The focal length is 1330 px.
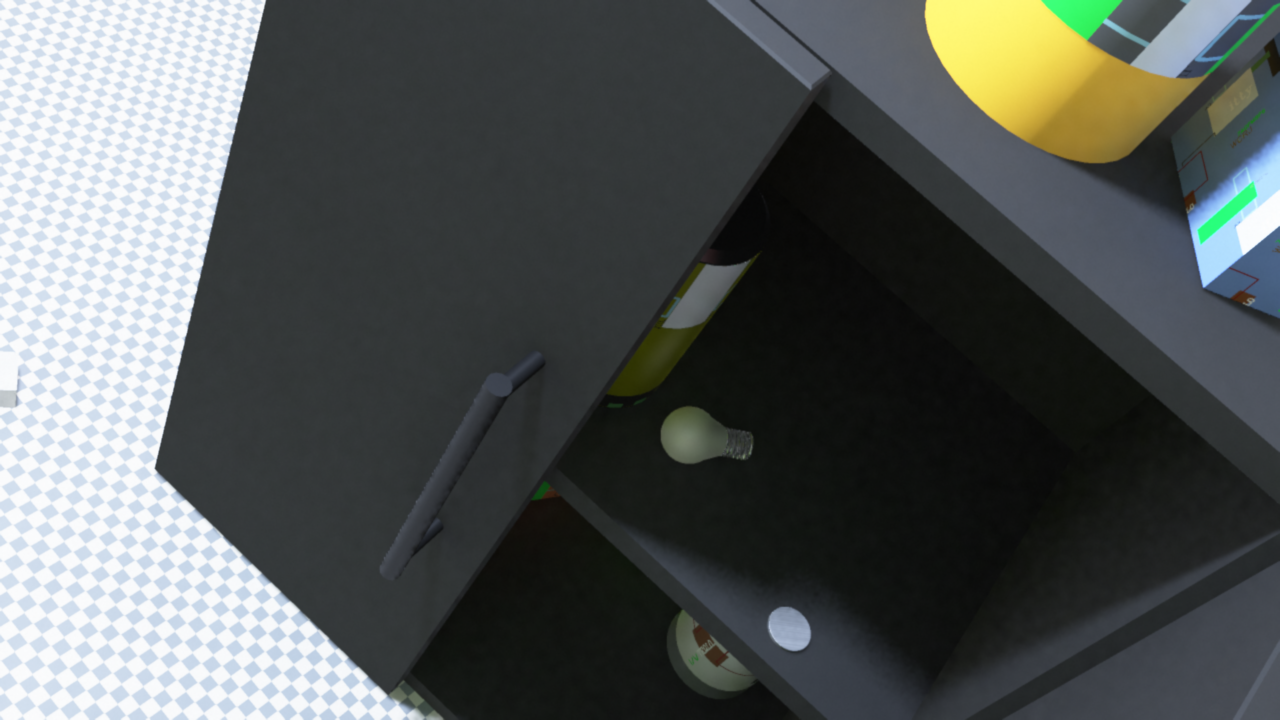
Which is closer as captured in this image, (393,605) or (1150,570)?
(1150,570)

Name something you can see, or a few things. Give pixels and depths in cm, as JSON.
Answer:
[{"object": "coin", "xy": [789, 629], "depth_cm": 59.8}]

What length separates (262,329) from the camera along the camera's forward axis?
0.651m

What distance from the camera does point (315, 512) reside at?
2.359 feet

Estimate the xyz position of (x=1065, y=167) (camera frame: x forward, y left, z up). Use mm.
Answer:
(429, -137, 62)

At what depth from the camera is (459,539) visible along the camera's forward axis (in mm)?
649

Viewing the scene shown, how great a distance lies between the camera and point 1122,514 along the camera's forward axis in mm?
566

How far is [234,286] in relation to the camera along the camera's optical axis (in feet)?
2.117

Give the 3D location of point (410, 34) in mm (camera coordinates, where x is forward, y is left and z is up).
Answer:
(485, 83, 118)

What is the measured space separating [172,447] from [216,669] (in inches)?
5.13

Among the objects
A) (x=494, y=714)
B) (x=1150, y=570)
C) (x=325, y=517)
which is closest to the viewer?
(x=1150, y=570)

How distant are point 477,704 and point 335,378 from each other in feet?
0.842

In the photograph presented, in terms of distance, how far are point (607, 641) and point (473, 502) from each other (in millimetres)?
260

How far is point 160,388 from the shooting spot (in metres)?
0.842

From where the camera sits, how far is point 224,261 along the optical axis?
0.638m

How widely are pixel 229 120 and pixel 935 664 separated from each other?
25.65 inches

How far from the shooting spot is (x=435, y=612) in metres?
0.701
